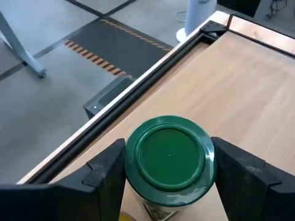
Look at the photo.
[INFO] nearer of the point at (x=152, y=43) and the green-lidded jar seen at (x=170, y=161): the green-lidded jar seen at (x=170, y=161)
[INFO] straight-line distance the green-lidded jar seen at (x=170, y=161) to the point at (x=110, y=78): 157 cm
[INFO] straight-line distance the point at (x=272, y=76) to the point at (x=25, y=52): 193 cm
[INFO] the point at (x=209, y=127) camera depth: 23 cm
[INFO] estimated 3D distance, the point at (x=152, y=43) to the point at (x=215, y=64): 166 cm
